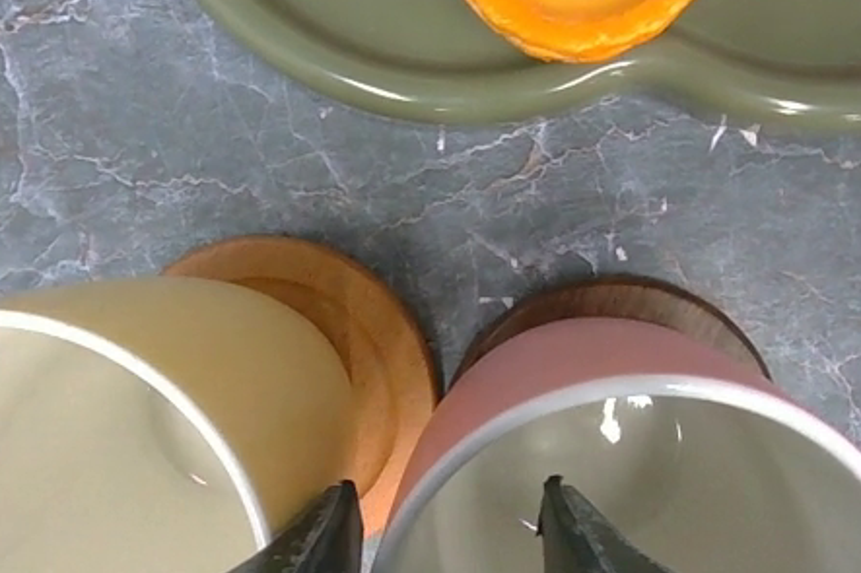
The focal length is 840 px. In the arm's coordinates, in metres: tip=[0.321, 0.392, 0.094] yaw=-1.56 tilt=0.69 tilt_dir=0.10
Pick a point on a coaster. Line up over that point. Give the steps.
Coaster: pixel (290, 269)
Going straight down, the gripper lands at: (478, 411)
Gap right in the image ~ -0.047 m
Gap up in the image ~ 0.039 m
Image right, in the arm's axes = (cos(yaw), sin(yaw)) = (cos(-1.56), sin(-1.56)) = (0.011, -1.000)
Image up, in the arm's axes = (-sin(yaw), cos(yaw)) = (1.000, 0.011)
Move = gap right * image right + gap up * image up = -0.047 * (0.011, -1.000) + 0.039 * (1.000, 0.011) = (0.038, 0.047) m
Goal = tip + move = (0.321, 0.392) + (0.038, 0.047) = (0.359, 0.439) m
Length of the move = sqrt(0.038**2 + 0.047**2) = 0.060 m
Already lined up (within 0.02 m)? 0.060 >= 0.02, so no
